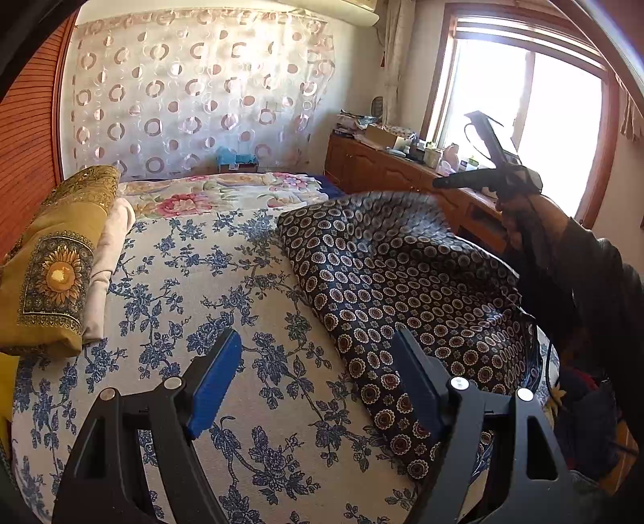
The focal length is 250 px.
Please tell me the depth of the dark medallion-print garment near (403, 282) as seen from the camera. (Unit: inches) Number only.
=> 11.3
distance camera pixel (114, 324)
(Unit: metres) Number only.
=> 0.168
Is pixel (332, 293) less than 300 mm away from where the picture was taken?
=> Yes.
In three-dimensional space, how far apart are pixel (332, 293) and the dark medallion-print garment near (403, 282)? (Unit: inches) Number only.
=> 4.0
